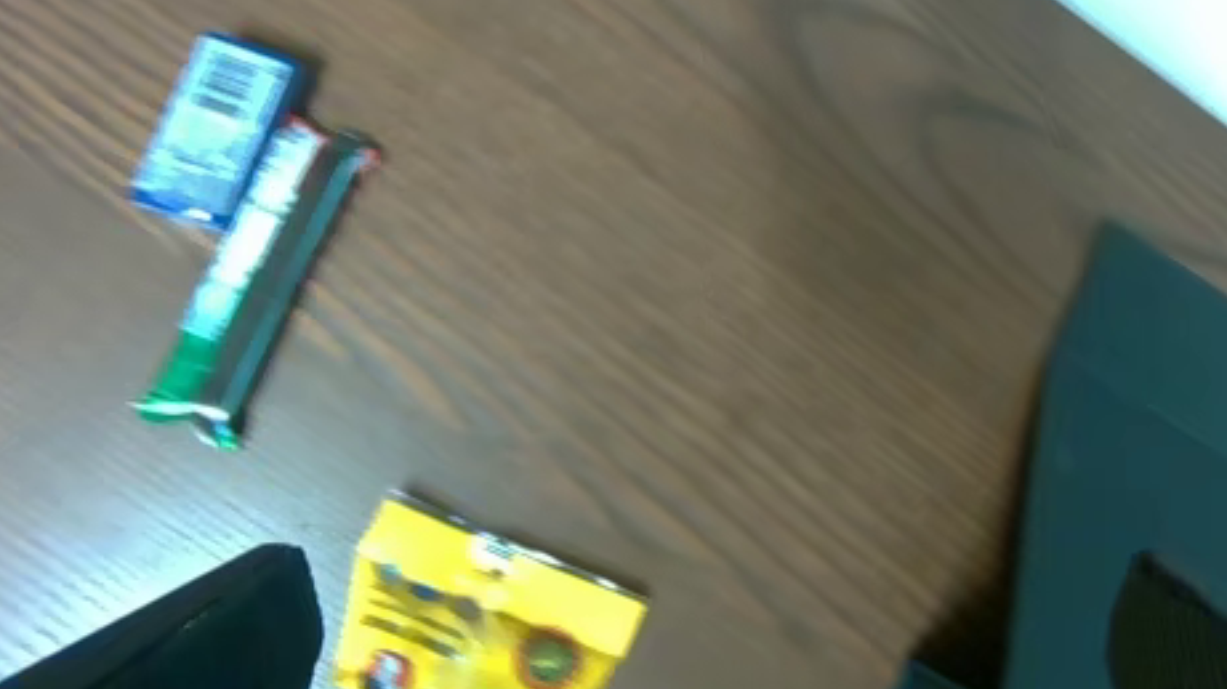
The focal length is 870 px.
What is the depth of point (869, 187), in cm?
42.5
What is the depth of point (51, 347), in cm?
34.3
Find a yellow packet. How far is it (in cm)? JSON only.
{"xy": [491, 631], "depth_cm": 34.3}
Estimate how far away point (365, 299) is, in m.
0.370
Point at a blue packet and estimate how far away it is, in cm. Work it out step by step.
Position in the image: (240, 78)
Edge pixels: (177, 220), (257, 46)
Span in pixels = sqrt((257 - 177)**2 + (220 - 46)**2) = 192 px
Actual span ~ 7.8 cm
Depth = focal length * actual span / span in pixels = 870 * 7.8 / 192 = 35.3 cm
